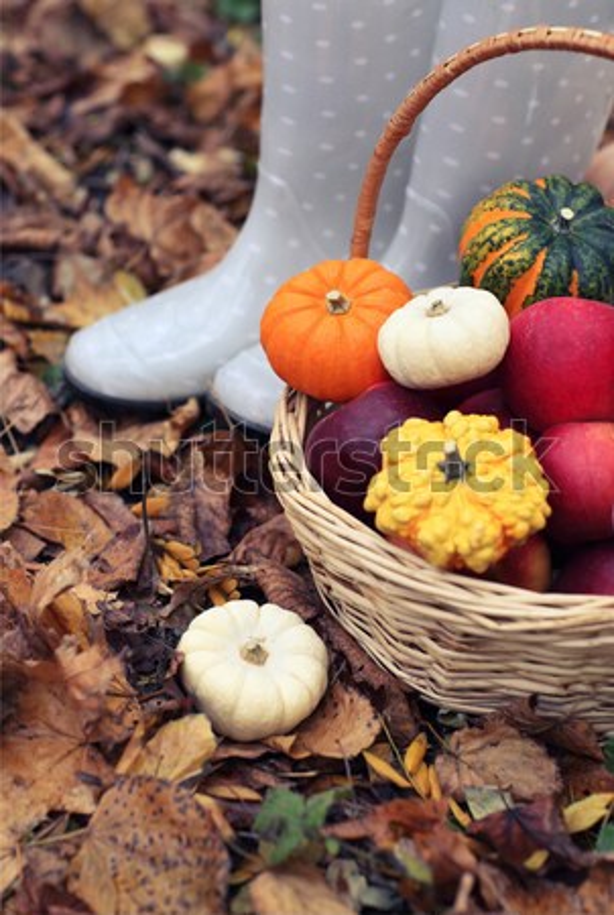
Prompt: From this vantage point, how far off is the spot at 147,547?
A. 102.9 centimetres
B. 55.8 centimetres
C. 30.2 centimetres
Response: A. 102.9 centimetres

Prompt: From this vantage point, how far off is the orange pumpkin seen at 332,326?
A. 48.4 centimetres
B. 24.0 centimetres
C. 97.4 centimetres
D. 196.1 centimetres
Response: C. 97.4 centimetres

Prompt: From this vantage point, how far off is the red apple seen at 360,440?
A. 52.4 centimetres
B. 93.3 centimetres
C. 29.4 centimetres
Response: B. 93.3 centimetres

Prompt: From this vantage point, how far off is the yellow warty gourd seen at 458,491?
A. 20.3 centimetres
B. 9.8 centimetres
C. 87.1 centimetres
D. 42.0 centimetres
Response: C. 87.1 centimetres

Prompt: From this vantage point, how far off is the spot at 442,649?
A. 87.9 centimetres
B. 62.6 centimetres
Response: A. 87.9 centimetres

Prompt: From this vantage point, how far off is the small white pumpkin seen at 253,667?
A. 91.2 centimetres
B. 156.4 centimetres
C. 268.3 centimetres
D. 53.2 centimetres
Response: A. 91.2 centimetres

